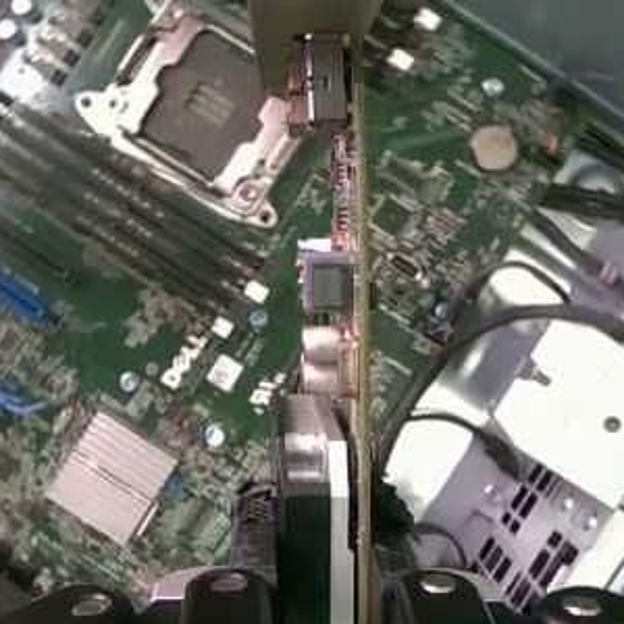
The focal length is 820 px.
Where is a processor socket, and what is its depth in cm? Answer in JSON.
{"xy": [186, 109], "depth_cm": 35.7}
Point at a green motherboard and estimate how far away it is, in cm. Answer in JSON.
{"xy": [69, 132], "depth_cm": 35.8}
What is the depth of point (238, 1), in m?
0.359
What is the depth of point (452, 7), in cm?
35.3
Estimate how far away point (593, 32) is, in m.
0.300
